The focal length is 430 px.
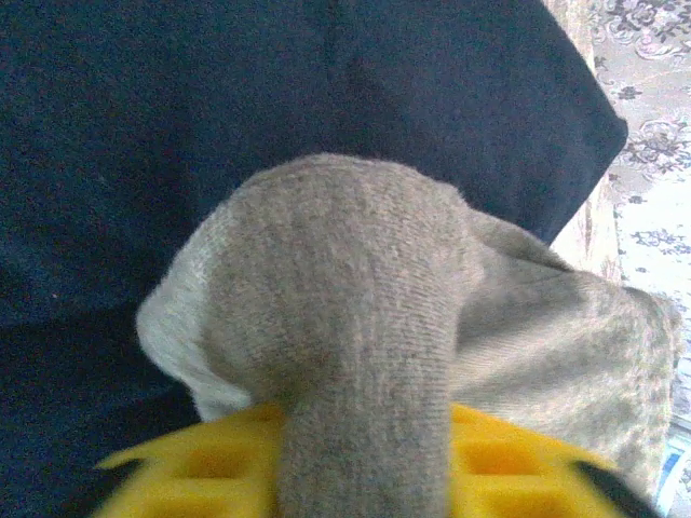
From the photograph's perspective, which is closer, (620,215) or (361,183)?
(361,183)

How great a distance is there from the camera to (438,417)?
0.061 metres

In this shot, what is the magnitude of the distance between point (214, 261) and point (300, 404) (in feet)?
0.082

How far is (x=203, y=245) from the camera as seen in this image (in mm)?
65

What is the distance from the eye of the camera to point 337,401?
5.9 centimetres

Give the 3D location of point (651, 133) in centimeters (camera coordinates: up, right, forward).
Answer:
(9.1, 21.7, 30.3)

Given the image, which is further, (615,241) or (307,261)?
(615,241)

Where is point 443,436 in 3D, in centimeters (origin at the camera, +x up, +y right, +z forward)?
(-2.6, 1.3, 6.1)

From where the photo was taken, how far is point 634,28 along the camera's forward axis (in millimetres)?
252

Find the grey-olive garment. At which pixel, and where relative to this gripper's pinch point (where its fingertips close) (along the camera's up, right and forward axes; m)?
(346, 281), offset (0.032, -0.002, -0.031)

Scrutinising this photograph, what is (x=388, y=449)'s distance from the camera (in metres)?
0.057

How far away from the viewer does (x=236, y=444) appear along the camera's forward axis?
7.0 centimetres

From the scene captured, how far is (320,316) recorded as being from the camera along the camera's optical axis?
0.204 ft

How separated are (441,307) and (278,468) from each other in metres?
0.035

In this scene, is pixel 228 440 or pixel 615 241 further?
pixel 615 241

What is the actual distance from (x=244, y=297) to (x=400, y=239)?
0.025m

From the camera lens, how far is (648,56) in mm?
260

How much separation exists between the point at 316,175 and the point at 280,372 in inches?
1.23

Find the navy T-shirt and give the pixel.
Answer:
(216, 108)
